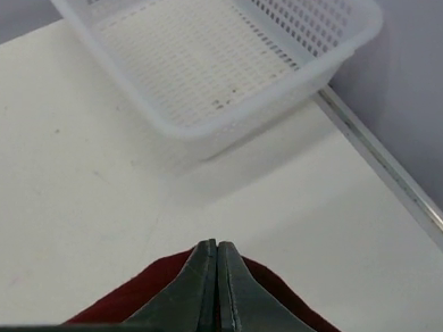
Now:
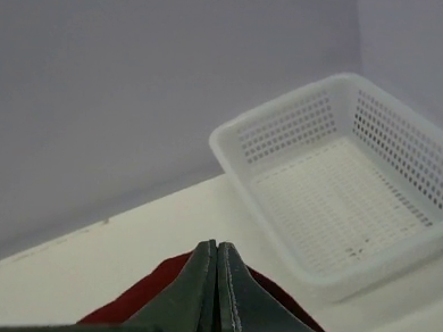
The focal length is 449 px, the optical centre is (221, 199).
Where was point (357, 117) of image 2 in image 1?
out of view
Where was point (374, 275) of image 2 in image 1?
[246, 126]
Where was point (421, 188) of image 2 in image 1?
[290, 29]
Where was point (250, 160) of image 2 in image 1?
[90, 1]
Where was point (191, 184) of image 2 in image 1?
[17, 36]
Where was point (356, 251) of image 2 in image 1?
[223, 103]
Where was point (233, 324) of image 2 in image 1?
on the gripper
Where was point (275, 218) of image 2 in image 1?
[128, 72]
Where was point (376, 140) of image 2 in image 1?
out of view
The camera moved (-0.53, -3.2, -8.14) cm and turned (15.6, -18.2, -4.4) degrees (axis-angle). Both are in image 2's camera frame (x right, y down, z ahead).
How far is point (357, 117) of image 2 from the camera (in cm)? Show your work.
Match in image 1: out of view, so can't triangulate
Depth by eye: about 72.6 cm
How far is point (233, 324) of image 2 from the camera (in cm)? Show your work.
Match in image 1: it moves with the camera, so can't triangulate
Depth by eye: about 8.0 cm
